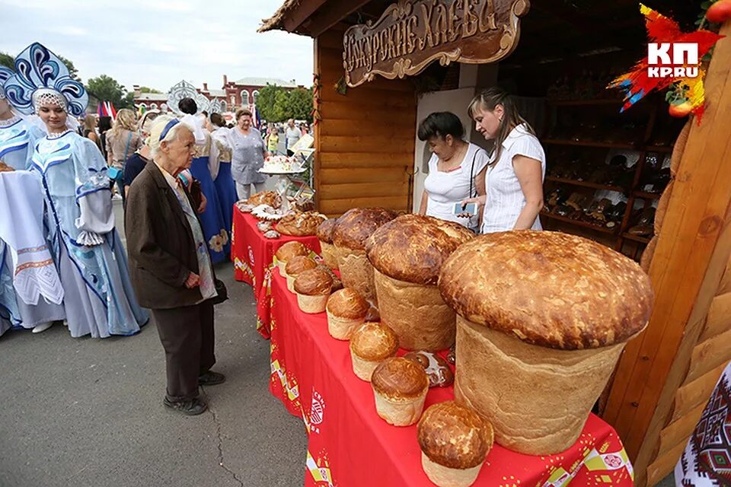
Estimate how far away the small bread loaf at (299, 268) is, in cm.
221.9
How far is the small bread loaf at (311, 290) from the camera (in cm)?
189.4
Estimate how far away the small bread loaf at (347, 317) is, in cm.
164.0
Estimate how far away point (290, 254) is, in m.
2.486
